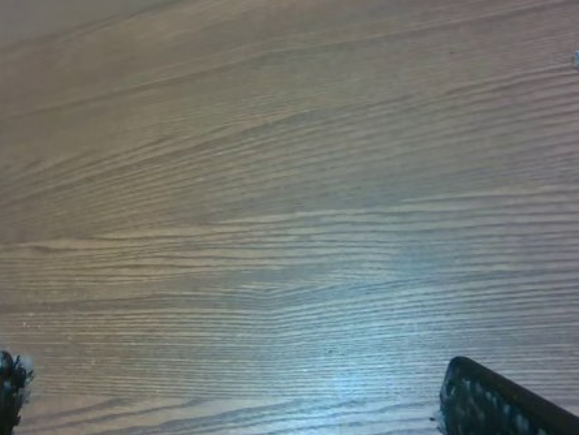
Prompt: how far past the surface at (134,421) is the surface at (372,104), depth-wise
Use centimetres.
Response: 10.3 cm

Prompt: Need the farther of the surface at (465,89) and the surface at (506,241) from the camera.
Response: The surface at (465,89)

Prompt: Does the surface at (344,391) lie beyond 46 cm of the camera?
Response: No

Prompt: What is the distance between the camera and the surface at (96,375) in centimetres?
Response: 36.1 cm

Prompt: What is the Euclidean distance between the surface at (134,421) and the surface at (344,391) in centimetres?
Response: 17.5 cm

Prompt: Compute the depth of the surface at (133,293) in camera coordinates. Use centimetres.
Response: 39.3 cm

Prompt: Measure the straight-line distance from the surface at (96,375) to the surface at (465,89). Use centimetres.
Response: 43.8 cm

